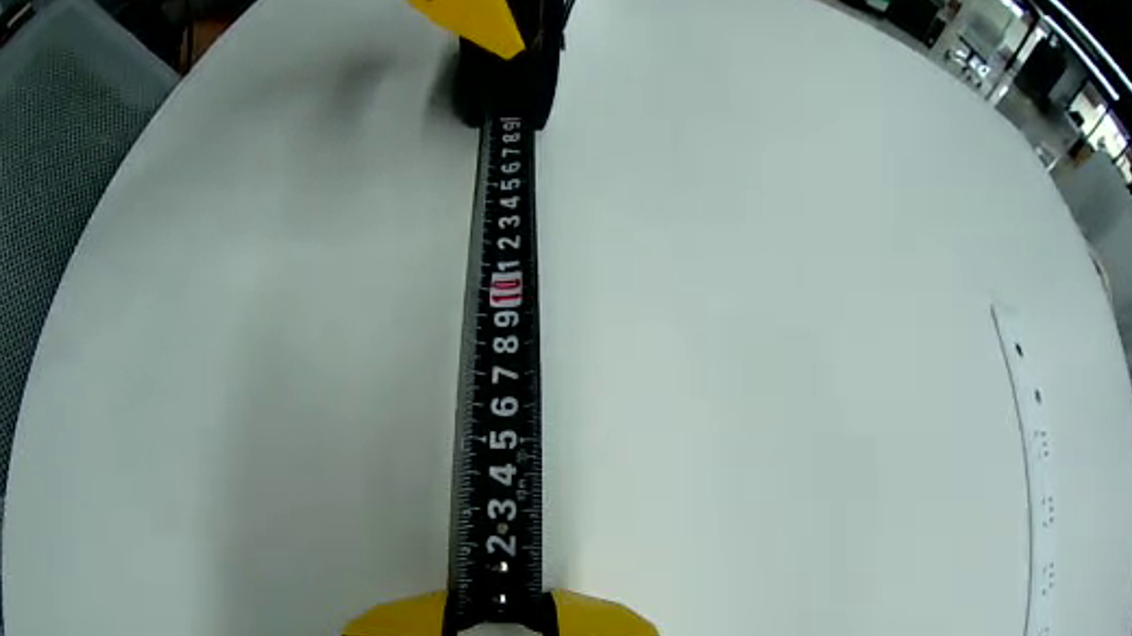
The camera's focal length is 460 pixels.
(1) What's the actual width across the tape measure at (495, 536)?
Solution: 2.2 cm
